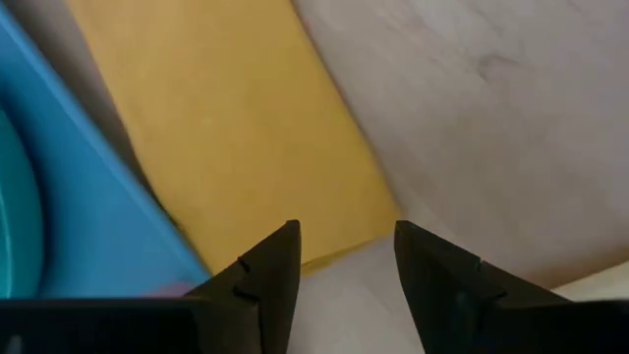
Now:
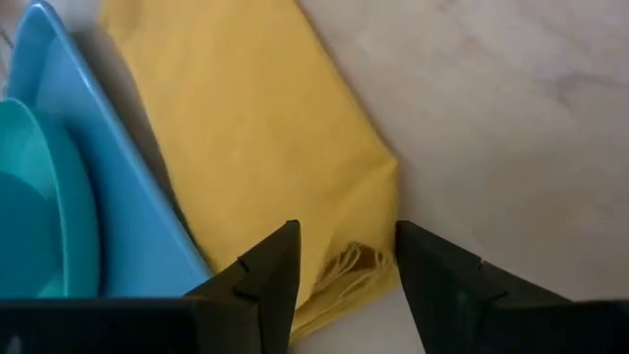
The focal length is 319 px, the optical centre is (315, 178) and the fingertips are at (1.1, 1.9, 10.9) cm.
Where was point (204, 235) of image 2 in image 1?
[174, 202]
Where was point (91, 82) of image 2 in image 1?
[25, 42]
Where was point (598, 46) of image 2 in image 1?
[513, 32]
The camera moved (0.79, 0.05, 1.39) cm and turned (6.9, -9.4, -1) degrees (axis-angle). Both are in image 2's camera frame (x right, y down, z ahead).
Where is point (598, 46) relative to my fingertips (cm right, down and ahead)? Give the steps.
Same point in image 1: (513, 32)
Lens distortion: small
Corrected for the turn = (513, 32) rotated by (-6.9, 9.4, 1) degrees = (584, 65)
Shift in y = 65 - 46 = 19 px
Pixels from centre = 65 - 178 = -113 px
Depth = (focal length * move down - pixels from centre * move ahead) / shift = (319 * 0.05 - (-113) * 1.39) / 19 = (15.95 - (-157.07)) / 19 = 173.02 / 19 = 9.1 cm
Right of the camera = (x - centre x) * depth / focal length = (598 - 315) * 9.1 / 319 = 8.1 cm
Down from the camera = (y - centre y) * depth / focal length = (46 - 178) * 9.1 / 319 = -3.8 cm
Offset = (right, down, depth) - fingertips = (8.1, -3.8, 9.1) - (1.1, 1.9, 10.9) = (7.0, -5.7, -1.8) cm
If I closed now, would that point be between the fingertips? no
